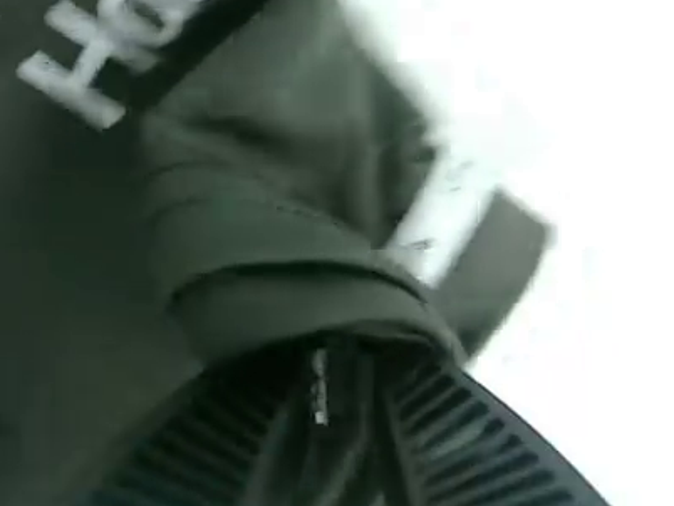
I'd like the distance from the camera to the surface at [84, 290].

6 in.

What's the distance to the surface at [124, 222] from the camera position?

6 in.

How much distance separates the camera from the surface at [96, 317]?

6 in.

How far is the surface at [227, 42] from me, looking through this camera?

6 in.

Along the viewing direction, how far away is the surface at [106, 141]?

6 in.

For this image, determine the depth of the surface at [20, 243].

6 in.

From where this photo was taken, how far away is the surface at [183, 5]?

6 in.

